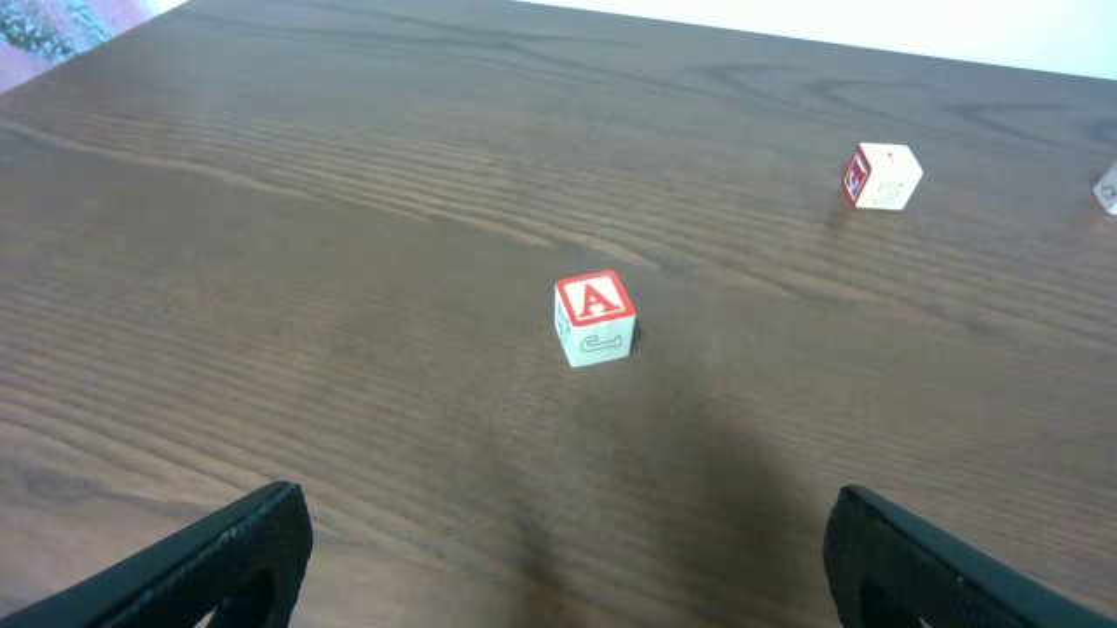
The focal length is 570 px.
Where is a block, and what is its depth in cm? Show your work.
Pixel: (596, 313)
Endpoints: (586, 276), (604, 359)
Span in pixels = √((604 - 586)² + (359 - 276)²) = 85 px
Actual span ≈ 4.0 cm
Distance = focal length · actual span / span in pixels = 570 · 4.0 / 85 = 26.8 cm
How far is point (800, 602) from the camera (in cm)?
20.2
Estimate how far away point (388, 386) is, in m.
0.258
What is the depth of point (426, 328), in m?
0.282
